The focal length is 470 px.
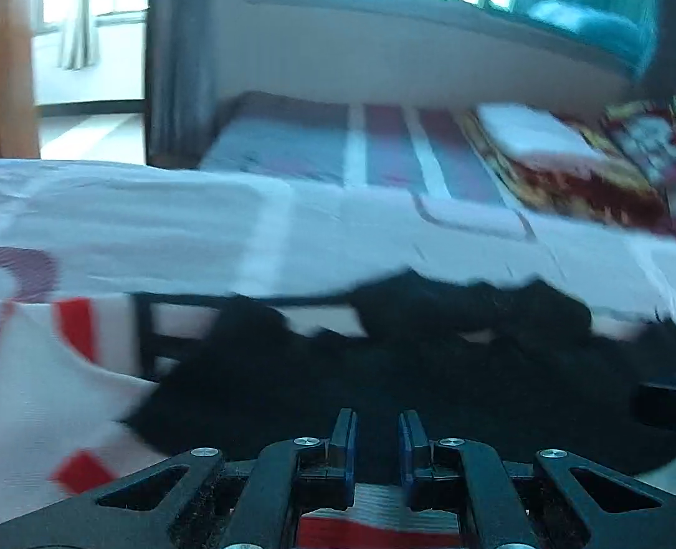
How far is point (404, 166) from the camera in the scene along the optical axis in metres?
1.249

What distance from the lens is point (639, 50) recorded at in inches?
64.87

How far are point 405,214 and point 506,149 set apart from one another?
39.26 inches

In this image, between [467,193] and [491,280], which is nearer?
[491,280]

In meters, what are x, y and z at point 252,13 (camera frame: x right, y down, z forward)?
(-0.338, -0.981, 1.535)

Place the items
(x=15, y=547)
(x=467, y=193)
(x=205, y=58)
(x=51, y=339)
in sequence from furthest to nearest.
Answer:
(x=205, y=58) → (x=467, y=193) → (x=51, y=339) → (x=15, y=547)

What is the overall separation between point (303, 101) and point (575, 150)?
0.991 meters

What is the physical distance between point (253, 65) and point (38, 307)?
5.482 feet

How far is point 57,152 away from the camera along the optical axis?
2.403 m

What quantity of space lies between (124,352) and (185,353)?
0.036 m

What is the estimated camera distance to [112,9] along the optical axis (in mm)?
2734

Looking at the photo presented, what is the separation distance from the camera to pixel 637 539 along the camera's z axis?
5.3 centimetres

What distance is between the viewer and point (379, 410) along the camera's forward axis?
7.95 inches

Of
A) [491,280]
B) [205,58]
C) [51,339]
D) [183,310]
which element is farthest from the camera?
[205,58]

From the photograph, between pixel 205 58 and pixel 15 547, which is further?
pixel 205 58

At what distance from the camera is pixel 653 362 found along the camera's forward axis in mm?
247

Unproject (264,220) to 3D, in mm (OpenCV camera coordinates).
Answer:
(-54, -40, 340)

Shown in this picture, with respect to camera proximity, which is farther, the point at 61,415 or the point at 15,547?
the point at 61,415

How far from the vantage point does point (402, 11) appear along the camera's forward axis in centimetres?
155.9

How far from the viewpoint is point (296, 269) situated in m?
0.294

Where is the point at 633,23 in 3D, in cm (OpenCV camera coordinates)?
(148.5, -136.4, 181.2)

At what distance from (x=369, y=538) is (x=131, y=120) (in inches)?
130.51

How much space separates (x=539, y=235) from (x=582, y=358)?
0.159 metres
